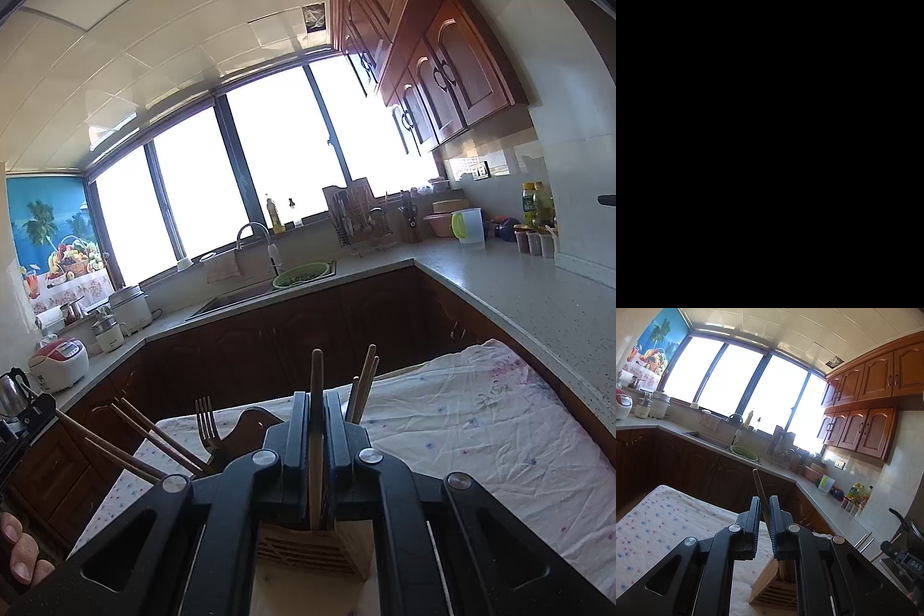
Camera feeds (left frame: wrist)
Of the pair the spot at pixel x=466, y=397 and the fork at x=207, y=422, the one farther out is the spot at pixel x=466, y=397.
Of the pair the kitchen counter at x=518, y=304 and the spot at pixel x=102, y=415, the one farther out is the spot at pixel x=102, y=415.
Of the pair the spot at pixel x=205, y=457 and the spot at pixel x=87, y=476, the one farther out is the spot at pixel x=87, y=476.
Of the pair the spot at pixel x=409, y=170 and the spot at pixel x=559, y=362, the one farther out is the spot at pixel x=409, y=170.
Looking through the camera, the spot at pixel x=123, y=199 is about 194.4 centimeters away.
